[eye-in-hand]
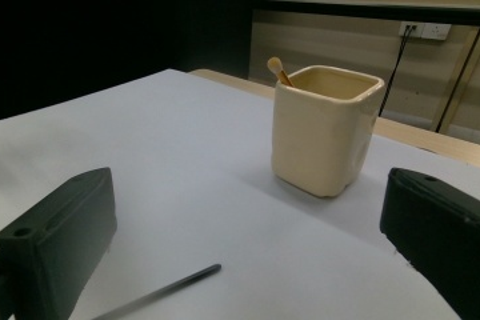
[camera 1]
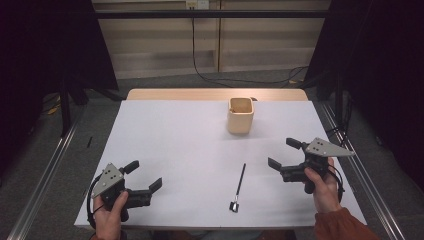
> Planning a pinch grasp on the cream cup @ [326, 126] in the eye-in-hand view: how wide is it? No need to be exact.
10cm.
